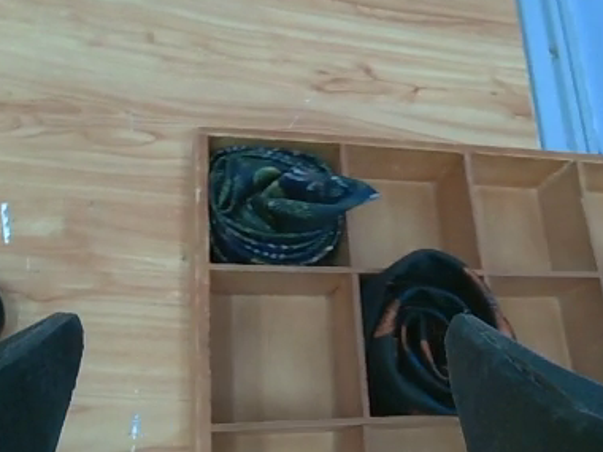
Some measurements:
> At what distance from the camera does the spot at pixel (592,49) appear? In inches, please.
Around 22.8 inches.
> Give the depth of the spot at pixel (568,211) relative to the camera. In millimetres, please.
Around 426 millimetres.
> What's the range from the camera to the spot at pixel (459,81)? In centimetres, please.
That's 49.5 centimetres.
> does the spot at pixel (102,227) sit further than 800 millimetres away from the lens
no
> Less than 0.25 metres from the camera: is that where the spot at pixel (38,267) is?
no
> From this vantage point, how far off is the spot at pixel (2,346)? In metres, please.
Maybe 0.118 metres.
